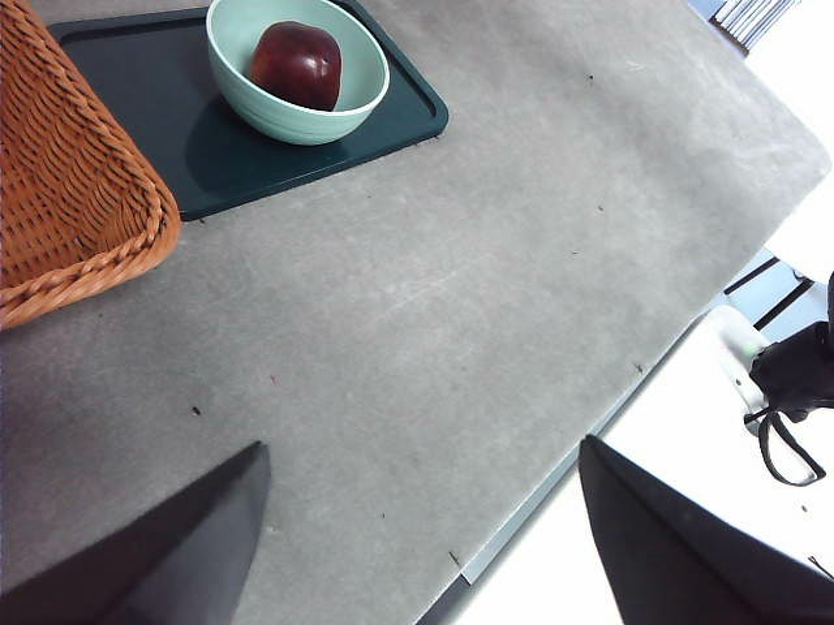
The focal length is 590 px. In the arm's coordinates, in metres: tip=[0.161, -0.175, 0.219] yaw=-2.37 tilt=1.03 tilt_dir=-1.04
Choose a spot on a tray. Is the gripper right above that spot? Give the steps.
Tray: at (197, 145)
Going straight down, the gripper lands at: (271, 615)
Gap right in the picture ~ -0.091 m
Gap up in the picture ~ 0.268 m
Picture right, in the arm's axes = (cos(yaw), sin(yaw)) = (cos(-2.37), sin(-2.37)) = (-0.717, -0.697)
Picture up, in the arm's axes = (-sin(yaw), cos(yaw)) = (0.697, -0.717)
Move = gap right * picture right + gap up * picture up = -0.091 * (-0.717, -0.697) + 0.268 * (0.697, -0.717) = (0.252, -0.129) m
New position = tip + move = (0.161, -0.175) + (0.252, -0.129) = (0.413, -0.304) m
Length of the move = sqrt(0.252**2 + (-0.129)**2) = 0.283 m
Lined up (within 0.02 m)? 0.283 >= 0.02, so no
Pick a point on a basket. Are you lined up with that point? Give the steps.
Basket: at (72, 195)
Going straight down, the gripper lands at: (271, 615)
Gap right in the picture ~ -0.137 m
Gap up in the picture ~ 0.186 m
Picture right, in the arm's axes = (cos(yaw), sin(yaw)) = (cos(-2.37), sin(-2.37)) = (-0.717, -0.697)
Picture up, in the arm's axes = (-sin(yaw), cos(yaw)) = (0.697, -0.717)
Move = gap right * picture right + gap up * picture up = -0.137 * (-0.717, -0.697) + 0.186 * (0.697, -0.717) = (0.228, -0.038) m
New position = tip + move = (0.161, -0.175) + (0.228, -0.038) = (0.389, -0.213) m
Length of the move = sqrt(0.228**2 + (-0.038)**2) = 0.231 m
Lined up (within 0.02 m)? 0.231 >= 0.02, so no
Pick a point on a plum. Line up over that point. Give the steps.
Plum: at (297, 63)
Going straight down, the gripper lands at: (271, 615)
Gap right in the picture ~ -0.041 m (measured parallel to the ground, though from here the point appears right of the landing spot)
Gap up in the picture ~ 0.309 m
Picture right, in the arm's axes = (cos(yaw), sin(yaw)) = (cos(-2.37), sin(-2.37)) = (-0.717, -0.697)
Picture up, in the arm's axes = (-sin(yaw), cos(yaw)) = (0.697, -0.717)
Move = gap right * picture right + gap up * picture up = -0.041 * (-0.717, -0.697) + 0.309 * (0.697, -0.717) = (0.245, -0.193) m
New position = tip + move = (0.161, -0.175) + (0.245, -0.193) = (0.406, -0.368) m
Length of the move = sqrt(0.245**2 + (-0.193)**2) = 0.312 m
Lined up before moving (within 0.02 m)? 0.312 >= 0.02, so no
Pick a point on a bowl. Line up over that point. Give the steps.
Bowl: at (236, 39)
Going straight down, the gripper lands at: (271, 615)
Gap right in the picture ~ -0.083 m
Gap up in the picture ~ 0.345 m
Picture right, in the arm's axes = (cos(yaw), sin(yaw)) = (cos(-2.37), sin(-2.37)) = (-0.717, -0.697)
Picture up, in the arm's axes = (-sin(yaw), cos(yaw)) = (0.697, -0.717)
Move = gap right * picture right + gap up * picture up = -0.083 * (-0.717, -0.697) + 0.345 * (0.697, -0.717) = (0.300, -0.190) m
New position = tip + move = (0.161, -0.175) + (0.300, -0.190) = (0.461, -0.365) m
Length of the move = sqrt(0.300**2 + (-0.190)**2) = 0.355 m
Lined up before moving (within 0.02 m)? 0.355 >= 0.02, so no
